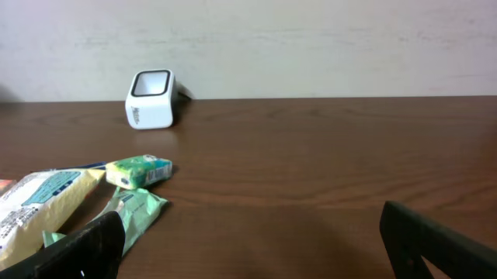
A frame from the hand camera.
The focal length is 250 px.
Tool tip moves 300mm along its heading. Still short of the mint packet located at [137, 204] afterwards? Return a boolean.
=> false
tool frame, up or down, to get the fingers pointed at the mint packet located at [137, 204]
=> It's down.
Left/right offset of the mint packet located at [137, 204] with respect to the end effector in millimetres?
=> Probably 126mm left.
